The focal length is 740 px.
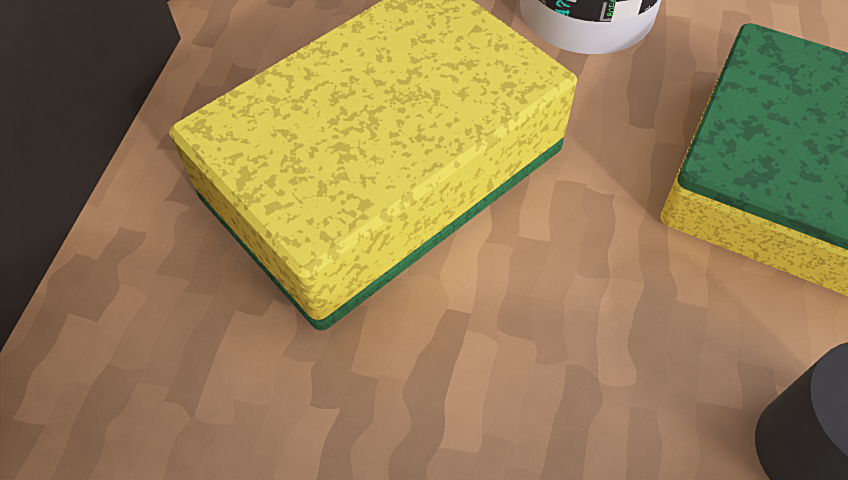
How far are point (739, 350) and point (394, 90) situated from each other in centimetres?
12.2

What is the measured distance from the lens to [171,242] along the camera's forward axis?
0.23 m

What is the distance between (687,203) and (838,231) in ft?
0.13

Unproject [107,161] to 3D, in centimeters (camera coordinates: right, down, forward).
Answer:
(-10.4, -2.6, 24.5)

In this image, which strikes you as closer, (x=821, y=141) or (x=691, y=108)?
(x=821, y=141)

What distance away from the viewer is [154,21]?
0.26 meters

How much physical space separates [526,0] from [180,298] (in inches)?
6.31

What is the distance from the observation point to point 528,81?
8.55 inches

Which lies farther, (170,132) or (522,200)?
(522,200)

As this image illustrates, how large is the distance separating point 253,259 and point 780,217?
151 millimetres

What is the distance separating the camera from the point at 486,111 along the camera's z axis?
211 millimetres

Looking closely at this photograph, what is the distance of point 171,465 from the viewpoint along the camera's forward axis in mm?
194

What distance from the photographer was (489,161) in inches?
8.39

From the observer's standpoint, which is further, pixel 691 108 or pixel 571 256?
pixel 691 108

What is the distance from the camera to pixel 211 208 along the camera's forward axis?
0.23 m

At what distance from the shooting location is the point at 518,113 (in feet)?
0.69

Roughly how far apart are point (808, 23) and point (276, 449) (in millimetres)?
240

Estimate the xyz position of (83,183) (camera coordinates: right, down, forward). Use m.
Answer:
(-0.107, -0.018, 0.235)

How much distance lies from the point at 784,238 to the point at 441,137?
3.93 inches

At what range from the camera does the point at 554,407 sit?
0.20 meters

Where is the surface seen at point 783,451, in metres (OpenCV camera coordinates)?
(0.086, 0.051, 0.179)
